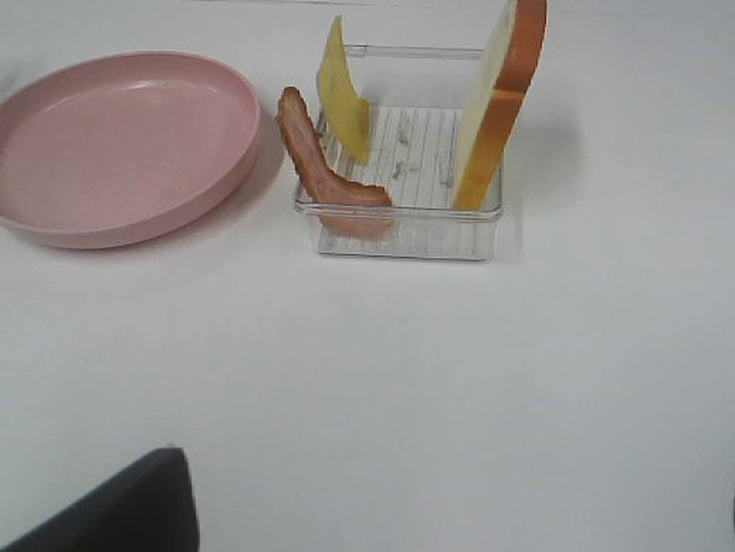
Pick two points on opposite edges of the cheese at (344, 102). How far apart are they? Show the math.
True span ≈ 8.9 cm
Edge pixels: (325, 45), (365, 165)
Span in the image = √((365 − 325)² + (165 − 45)²) = 126 px
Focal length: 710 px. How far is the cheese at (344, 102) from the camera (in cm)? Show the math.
Depth = focal length × true span ÷ span in the image = 710 × 8.9 ÷ 126 = 50.2 cm
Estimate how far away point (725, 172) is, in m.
0.540
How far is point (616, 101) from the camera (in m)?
0.597
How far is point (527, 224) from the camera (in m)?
0.503
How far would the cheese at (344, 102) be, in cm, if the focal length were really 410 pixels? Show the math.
Depth = focal length × true span ÷ span in the image = 410 × 8.9 ÷ 126 = 29.0 cm
